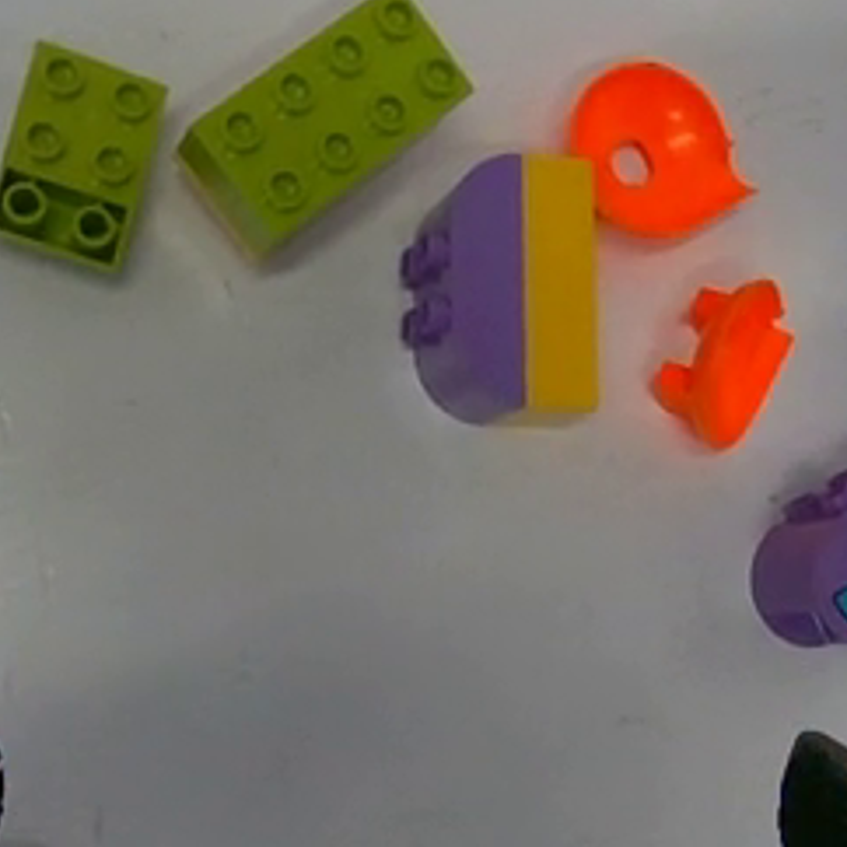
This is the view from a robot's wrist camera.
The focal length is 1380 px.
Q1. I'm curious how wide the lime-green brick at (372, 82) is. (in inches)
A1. About 1.2 in, judging by the image.

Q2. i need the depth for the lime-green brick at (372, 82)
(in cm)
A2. Depth: 31.9 cm.

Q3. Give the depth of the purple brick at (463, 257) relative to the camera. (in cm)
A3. Somewhere near 33.3 cm.

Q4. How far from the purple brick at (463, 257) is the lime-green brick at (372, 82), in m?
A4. roughly 0.046 m

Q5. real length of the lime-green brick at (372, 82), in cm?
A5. It comes to about 6.6 cm.

